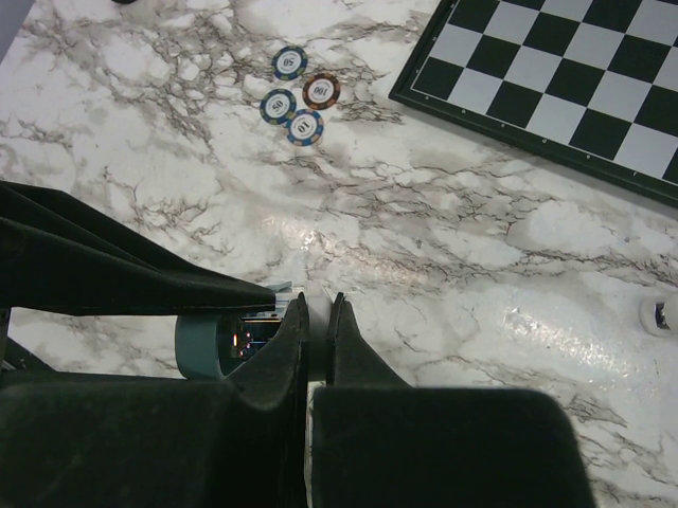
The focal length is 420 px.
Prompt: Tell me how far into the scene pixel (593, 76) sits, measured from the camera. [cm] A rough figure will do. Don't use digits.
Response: Thirty-four centimetres.

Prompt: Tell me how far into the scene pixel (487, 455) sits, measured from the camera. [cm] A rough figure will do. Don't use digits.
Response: Three centimetres.

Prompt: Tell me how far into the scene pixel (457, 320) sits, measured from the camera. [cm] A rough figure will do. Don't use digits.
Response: Thirty-five centimetres.

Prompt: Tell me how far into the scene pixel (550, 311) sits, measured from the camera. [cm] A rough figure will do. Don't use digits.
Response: Thirty-three centimetres.

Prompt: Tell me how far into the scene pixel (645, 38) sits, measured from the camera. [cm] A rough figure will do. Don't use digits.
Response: Thirty-three centimetres.

